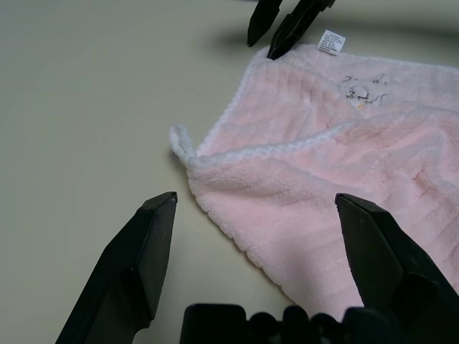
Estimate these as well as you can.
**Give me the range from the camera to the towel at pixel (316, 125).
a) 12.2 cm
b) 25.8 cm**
b)

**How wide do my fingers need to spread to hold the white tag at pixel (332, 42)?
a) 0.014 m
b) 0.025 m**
b)

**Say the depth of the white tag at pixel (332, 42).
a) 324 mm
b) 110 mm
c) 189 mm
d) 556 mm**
a)

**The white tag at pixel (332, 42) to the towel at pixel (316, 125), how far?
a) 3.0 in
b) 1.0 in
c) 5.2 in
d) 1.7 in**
c)

